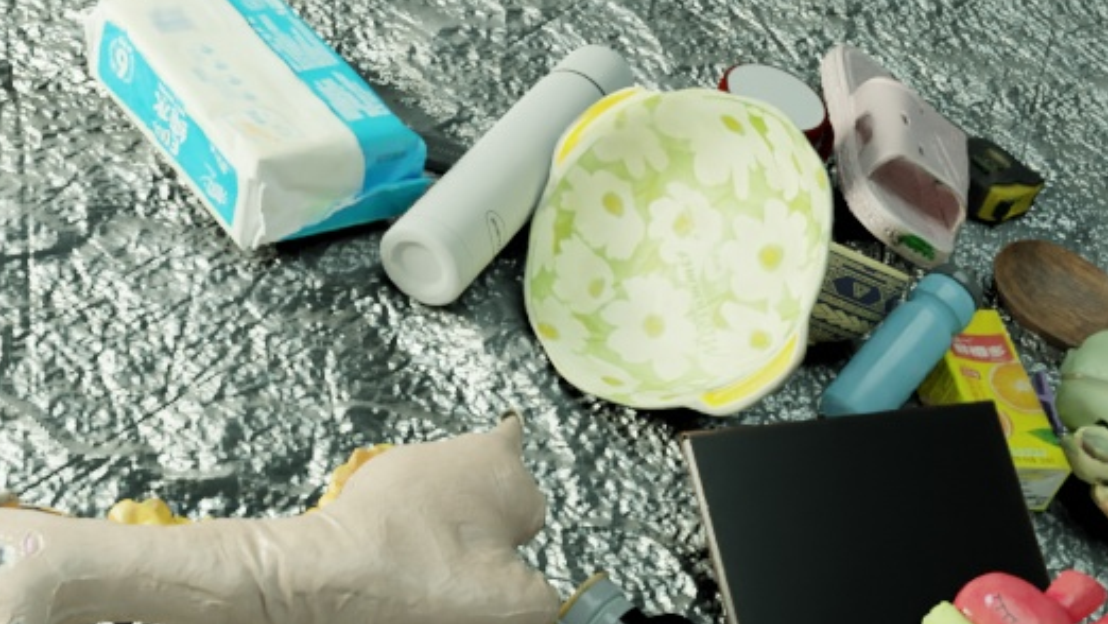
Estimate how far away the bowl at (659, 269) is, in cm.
110.4
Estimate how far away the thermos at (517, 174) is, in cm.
115.3
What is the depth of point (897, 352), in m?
1.137
